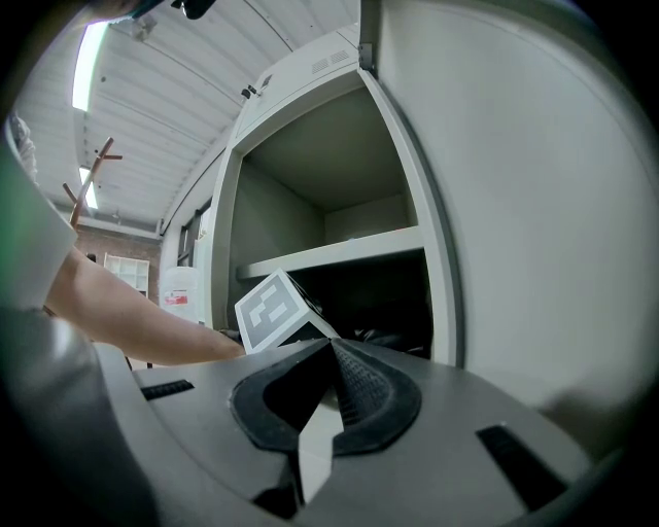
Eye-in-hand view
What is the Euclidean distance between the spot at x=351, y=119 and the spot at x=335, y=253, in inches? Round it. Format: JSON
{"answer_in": 10}
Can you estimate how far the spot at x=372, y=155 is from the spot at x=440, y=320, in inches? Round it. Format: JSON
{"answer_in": 14}
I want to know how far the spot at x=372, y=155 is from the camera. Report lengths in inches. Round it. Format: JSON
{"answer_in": 12}
